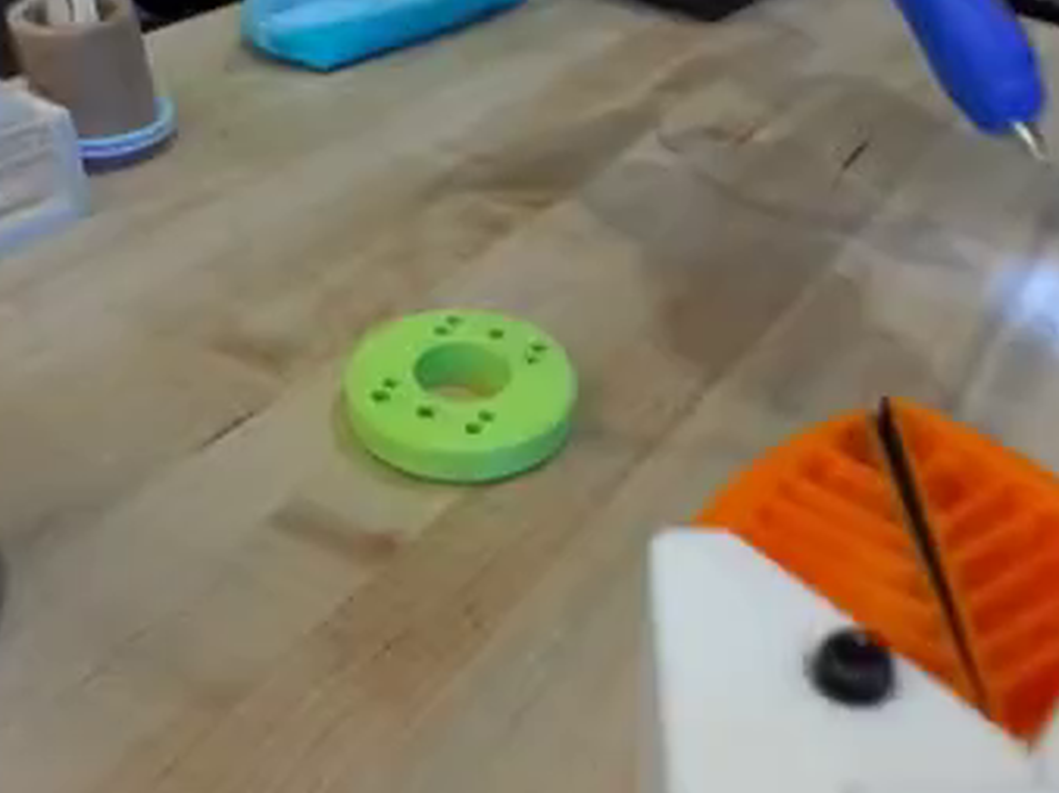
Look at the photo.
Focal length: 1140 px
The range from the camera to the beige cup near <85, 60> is 54.1cm.
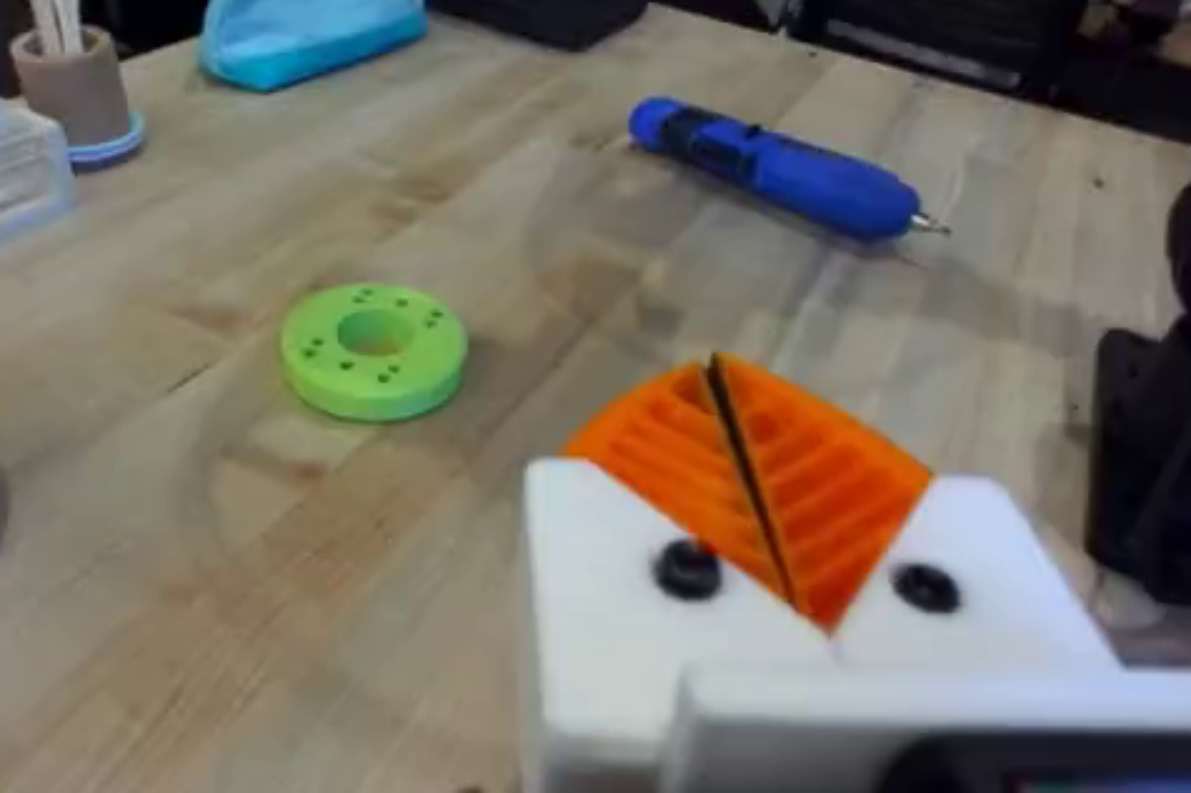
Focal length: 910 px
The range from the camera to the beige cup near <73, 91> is 54.4cm.
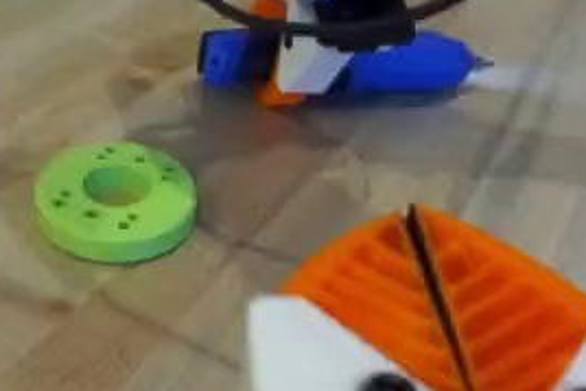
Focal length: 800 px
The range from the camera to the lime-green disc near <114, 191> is 45.3cm.
